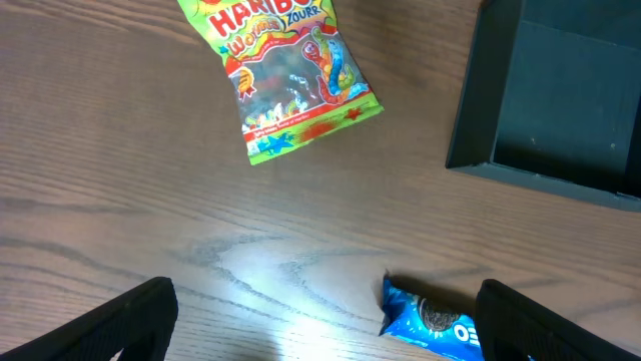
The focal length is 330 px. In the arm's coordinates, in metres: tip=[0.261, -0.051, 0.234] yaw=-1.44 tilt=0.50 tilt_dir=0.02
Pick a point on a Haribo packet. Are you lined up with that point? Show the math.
Haribo packet: pixel (305, 96)
Going straight down, the gripper lands at: (307, 221)
Error right in the picture ≈ -0.003 m
Error up in the picture ≈ 0.121 m
Picture right, in the arm's axes = (cos(yaw), sin(yaw)) = (cos(-1.44), sin(-1.44)) = (0.130, -0.991)
Picture up, in the arm's axes = (-sin(yaw), cos(yaw)) = (0.991, 0.130)
Move = error right × picture right + error up × picture up = -0.003 × (0.130, -0.991) + 0.121 × (0.991, 0.130) = (0.120, 0.019) m
New position = tip + move = (0.261, -0.051) + (0.120, 0.019) = (0.381, -0.032) m
Length of the move = √(0.120² + 0.019²) = 0.121 m
Lined up (within 0.02 m)? 0.121 ≥ 0.02, so no
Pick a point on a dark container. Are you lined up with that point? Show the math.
Dark container: pixel (546, 136)
Going straight down, the gripper lands at: (307, 221)
Error right in the picture ≈ 0.255 m
Error up in the picture ≈ 0.093 m
Picture right, in the arm's axes = (cos(yaw), sin(yaw)) = (cos(-1.44), sin(-1.44)) = (0.130, -0.991)
Picture up, in the arm's axes = (-sin(yaw), cos(yaw)) = (0.991, 0.130)
Move = error right × picture right + error up × picture up = 0.255 × (0.130, -0.991) + 0.093 × (0.991, 0.130) = (0.125, -0.241) m
New position = tip + move = (0.261, -0.051) + (0.125, -0.241) = (0.386, -0.292) m
Length of the move = √(0.125² + (-0.241)²) = 0.271 m
Lined up (within 0.02 m)? 0.271 ≥ 0.02, so no
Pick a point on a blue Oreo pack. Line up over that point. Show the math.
Blue Oreo pack: pixel (439, 330)
Going straight down, the gripper lands at: (307, 221)
Error right in the picture ≈ 0.123 m
Error up in the picture ≈ -0.097 m
Picture right, in the arm's axes = (cos(yaw), sin(yaw)) = (cos(-1.44), sin(-1.44)) = (0.130, -0.991)
Picture up, in the arm's axes = (-sin(yaw), cos(yaw)) = (0.991, 0.130)
Move = error right × picture right + error up × picture up = 0.123 × (0.130, -0.991) + (-0.097) × (0.991, 0.130) = (-0.080, -0.135) m
New position = tip + move = (0.261, -0.051) + (-0.080, -0.135) = (0.181, -0.186) m
Length of the move = √((-0.080)² + (-0.135)²) = 0.157 m
Lined up already (within 0.02 m)? 0.157 ≥ 0.02, so no
